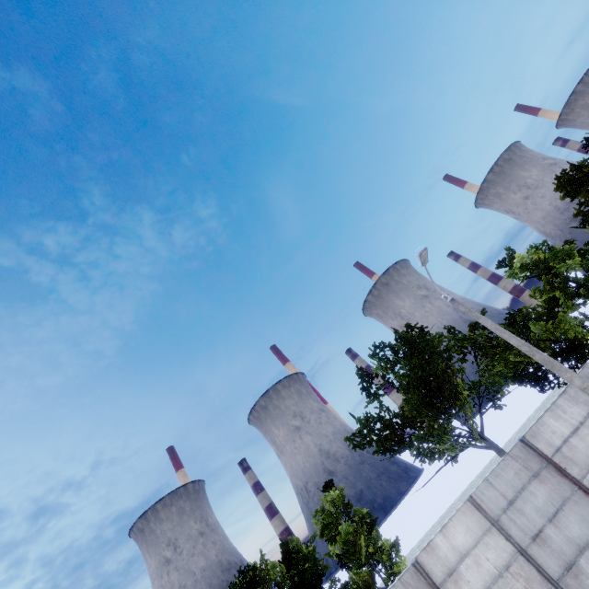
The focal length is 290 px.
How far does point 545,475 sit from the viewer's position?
10.2 metres

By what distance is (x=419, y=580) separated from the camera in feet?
32.8

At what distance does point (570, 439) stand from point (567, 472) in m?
1.10

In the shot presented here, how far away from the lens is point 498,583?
9.45 meters

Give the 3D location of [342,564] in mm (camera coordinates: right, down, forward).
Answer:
(2503, 13994, 15258)

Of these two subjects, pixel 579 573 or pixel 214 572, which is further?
pixel 214 572

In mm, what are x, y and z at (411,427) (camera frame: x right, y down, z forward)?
(6518, 7387, 16359)

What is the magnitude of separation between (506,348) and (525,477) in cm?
800

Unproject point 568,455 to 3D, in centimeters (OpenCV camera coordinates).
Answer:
(946, 555, 1018)

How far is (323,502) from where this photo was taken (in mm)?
15367

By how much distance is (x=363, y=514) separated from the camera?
614 inches

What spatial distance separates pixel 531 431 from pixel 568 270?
28.0 feet

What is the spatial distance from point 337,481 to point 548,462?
76.1 metres

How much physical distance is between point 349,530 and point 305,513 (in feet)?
255

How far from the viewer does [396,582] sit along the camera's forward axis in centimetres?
1014

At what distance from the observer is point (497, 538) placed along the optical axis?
9.89 metres

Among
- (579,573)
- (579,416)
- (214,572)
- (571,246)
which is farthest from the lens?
(214,572)

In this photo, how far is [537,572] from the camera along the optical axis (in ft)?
30.4

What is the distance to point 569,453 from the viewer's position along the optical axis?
1019 centimetres

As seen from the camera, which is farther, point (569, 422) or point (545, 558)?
point (569, 422)

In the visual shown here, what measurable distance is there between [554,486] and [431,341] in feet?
24.2

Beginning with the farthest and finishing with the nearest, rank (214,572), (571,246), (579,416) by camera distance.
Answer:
(214,572) → (571,246) → (579,416)

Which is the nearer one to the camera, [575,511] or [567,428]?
[575,511]
